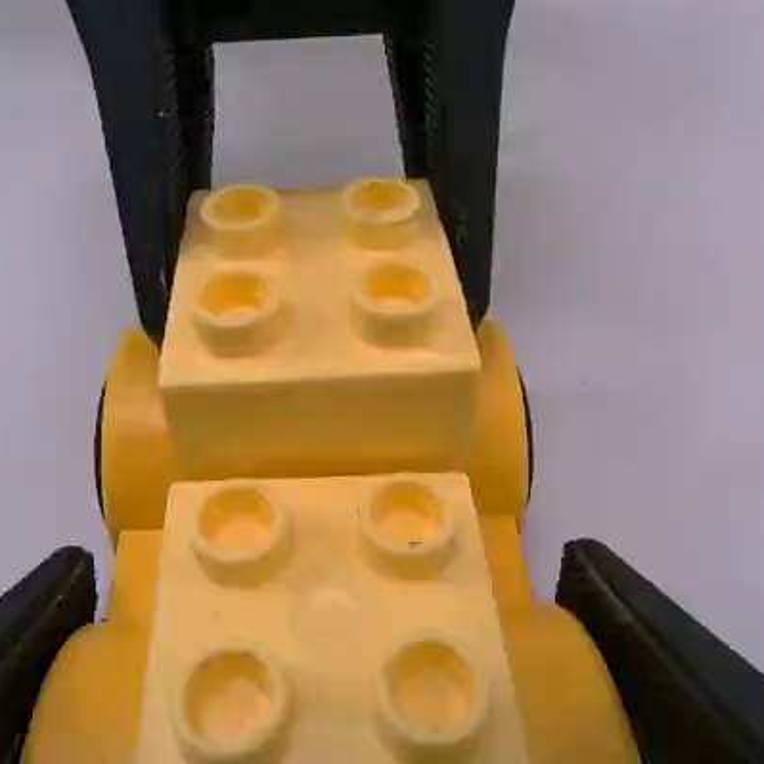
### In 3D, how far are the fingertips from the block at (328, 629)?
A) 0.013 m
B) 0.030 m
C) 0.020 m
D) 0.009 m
B

